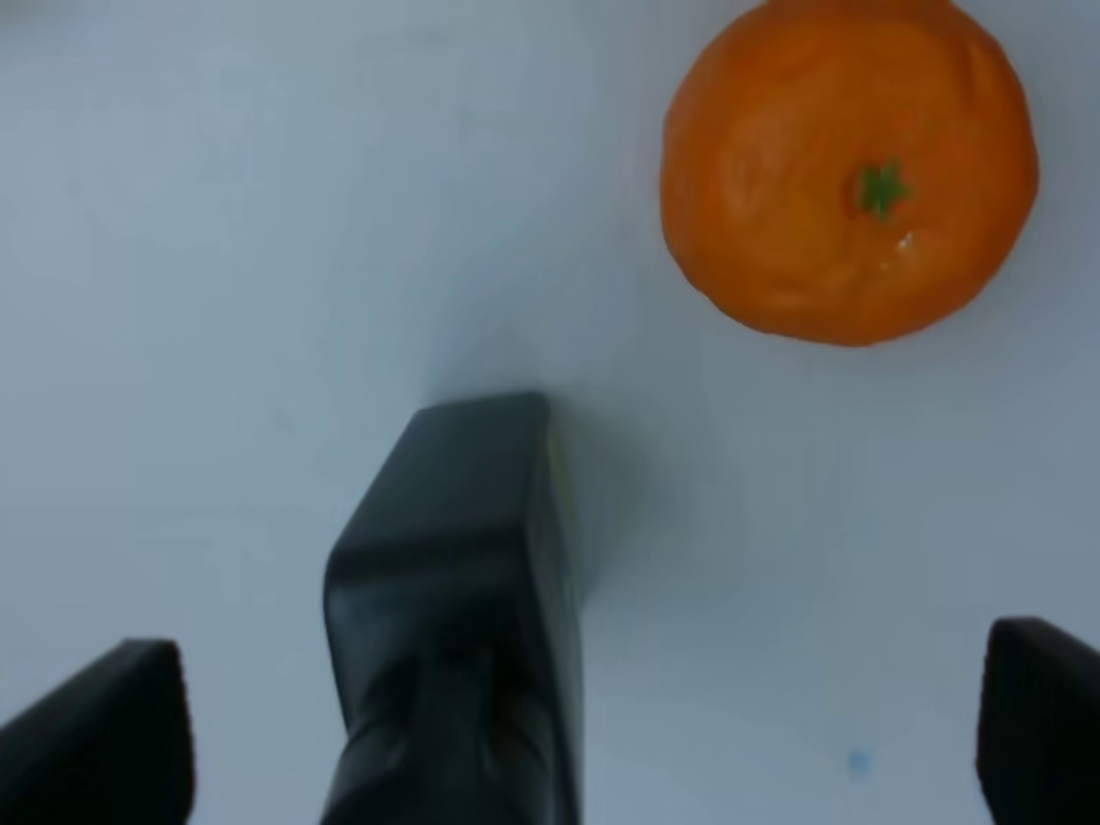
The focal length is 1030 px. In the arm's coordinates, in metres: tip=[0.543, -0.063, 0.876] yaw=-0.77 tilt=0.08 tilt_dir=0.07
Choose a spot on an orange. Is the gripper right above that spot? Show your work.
Orange: pixel (849, 171)
Going straight down, the gripper lands at: (533, 350)
Error right in the picture ≈ 0.056 m
Error up in the picture ≈ 0.049 m
Picture right, in the arm's axes = (cos(yaw), sin(yaw)) = (cos(-0.77), sin(-0.77)) = (0.718, -0.696)
Picture up, in the arm's axes = (-sin(yaw), cos(yaw)) = (0.696, 0.718)
Move = error right * picture right + error up * picture up = 0.056 * (0.718, -0.696) + 0.049 * (0.696, 0.718) = (0.074, -0.004) m
New position = tip + move = (0.543, -0.063) + (0.074, -0.004) = (0.617, -0.067) m
Length of the move = sqrt(0.074^2 + (-0.004)^2) = 0.074 m
Lined up (within 0.02 m)? 0.074 >= 0.02, so no
